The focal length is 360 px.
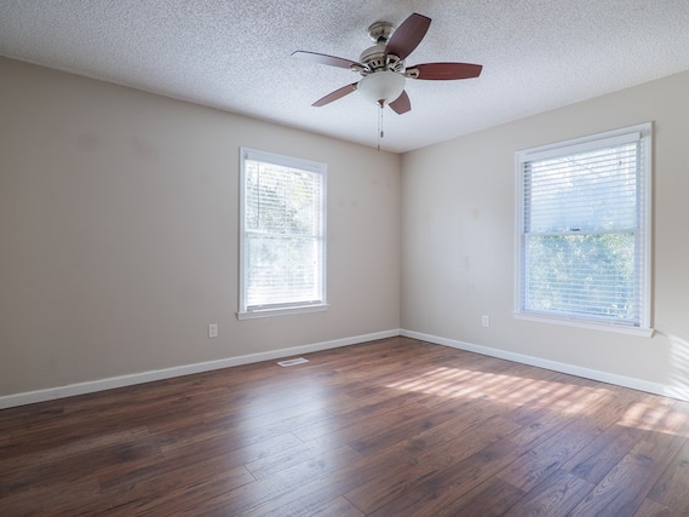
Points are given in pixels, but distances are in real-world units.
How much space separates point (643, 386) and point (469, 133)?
3.06 meters

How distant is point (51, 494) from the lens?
1.69m

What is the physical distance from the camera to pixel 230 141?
12.1 feet

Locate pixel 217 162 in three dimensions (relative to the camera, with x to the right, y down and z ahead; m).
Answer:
(-1.29, -0.96, 3.61)

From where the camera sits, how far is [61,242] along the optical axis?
2799mm

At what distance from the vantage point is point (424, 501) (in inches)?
67.4

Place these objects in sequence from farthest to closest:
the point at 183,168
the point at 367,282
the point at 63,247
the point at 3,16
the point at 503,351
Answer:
the point at 367,282, the point at 503,351, the point at 183,168, the point at 63,247, the point at 3,16

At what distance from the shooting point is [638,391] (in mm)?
3180

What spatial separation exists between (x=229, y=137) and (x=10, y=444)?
117 inches

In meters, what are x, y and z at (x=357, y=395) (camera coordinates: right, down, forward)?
(0.10, 1.13, 2.99)

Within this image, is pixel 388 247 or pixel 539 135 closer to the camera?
pixel 539 135

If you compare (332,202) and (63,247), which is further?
(332,202)

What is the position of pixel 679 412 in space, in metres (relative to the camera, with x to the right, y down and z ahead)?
(2.46, 1.13, 2.77)

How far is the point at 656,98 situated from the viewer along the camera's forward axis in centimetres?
313

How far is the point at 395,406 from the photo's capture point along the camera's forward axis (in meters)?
2.79

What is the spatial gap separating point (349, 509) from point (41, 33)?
3.40 meters

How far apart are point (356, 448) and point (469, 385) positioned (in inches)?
59.6

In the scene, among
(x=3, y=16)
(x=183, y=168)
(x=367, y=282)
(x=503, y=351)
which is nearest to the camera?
(x=3, y=16)

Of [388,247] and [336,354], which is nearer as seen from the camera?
[336,354]

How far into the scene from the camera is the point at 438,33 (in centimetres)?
244

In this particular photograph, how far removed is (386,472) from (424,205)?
12.1 feet

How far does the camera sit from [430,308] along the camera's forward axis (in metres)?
4.92

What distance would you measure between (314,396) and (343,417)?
44cm
